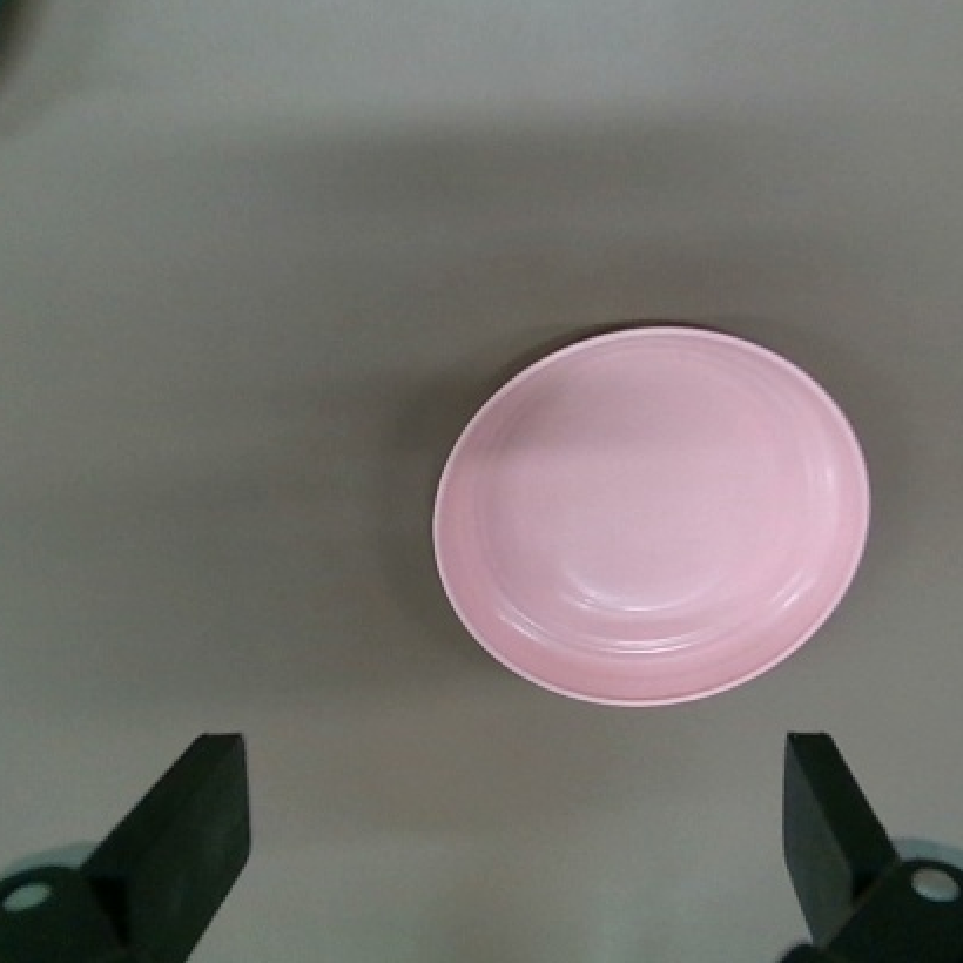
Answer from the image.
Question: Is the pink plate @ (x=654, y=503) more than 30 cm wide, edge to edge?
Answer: no

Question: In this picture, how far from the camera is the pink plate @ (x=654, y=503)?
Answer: 43.4 cm

